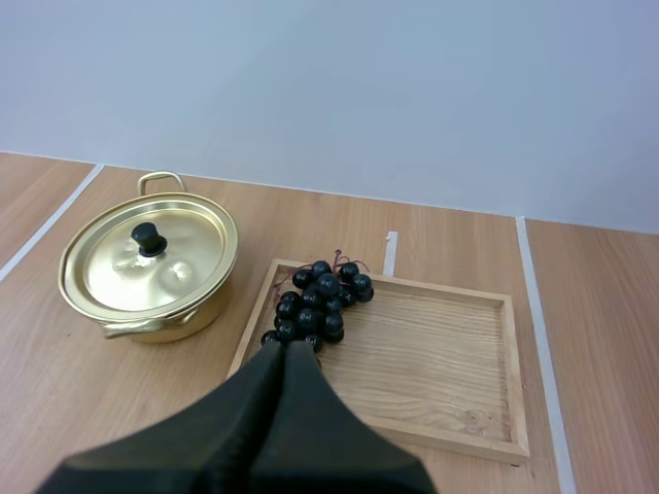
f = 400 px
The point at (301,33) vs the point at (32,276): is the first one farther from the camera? nope
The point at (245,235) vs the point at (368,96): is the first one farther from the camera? yep
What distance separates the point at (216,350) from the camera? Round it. 40 cm, roughly.
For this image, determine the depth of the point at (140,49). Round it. The camera is 46 cm from the point at (140,49).
